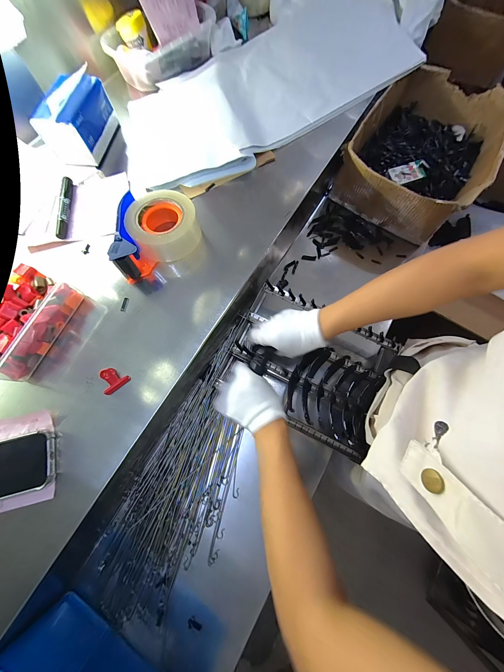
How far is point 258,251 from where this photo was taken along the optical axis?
61.9 centimetres

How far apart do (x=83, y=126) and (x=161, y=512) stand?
0.751 meters

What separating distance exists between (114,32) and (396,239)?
0.853m

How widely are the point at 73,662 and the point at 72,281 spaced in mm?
570

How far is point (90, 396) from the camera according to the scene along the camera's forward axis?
0.373 meters

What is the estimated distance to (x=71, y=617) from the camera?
38.2cm

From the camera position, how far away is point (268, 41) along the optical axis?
0.638 meters

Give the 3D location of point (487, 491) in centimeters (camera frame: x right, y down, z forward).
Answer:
(13.8, 9.1, 14.0)

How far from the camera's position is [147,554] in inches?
16.58

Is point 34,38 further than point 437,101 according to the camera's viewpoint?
No

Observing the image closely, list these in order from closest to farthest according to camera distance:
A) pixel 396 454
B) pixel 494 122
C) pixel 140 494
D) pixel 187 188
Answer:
pixel 396 454
pixel 140 494
pixel 187 188
pixel 494 122

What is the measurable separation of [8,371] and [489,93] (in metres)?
1.200

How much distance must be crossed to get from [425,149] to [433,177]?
9.5 cm

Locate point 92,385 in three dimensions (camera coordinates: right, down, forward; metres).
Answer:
(-0.250, 0.078, 0.377)

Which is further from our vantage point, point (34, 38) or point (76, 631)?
point (34, 38)

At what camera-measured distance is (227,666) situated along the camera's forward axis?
0.425 meters

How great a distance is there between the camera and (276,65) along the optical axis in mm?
591

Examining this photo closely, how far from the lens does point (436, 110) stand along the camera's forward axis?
642 millimetres

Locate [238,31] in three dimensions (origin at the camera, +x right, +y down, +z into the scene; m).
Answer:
(-0.036, -0.853, 0.671)

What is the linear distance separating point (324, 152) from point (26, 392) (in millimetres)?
765

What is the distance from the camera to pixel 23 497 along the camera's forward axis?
326mm

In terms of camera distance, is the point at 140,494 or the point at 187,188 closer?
the point at 140,494

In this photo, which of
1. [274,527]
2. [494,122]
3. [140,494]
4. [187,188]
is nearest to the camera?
[274,527]
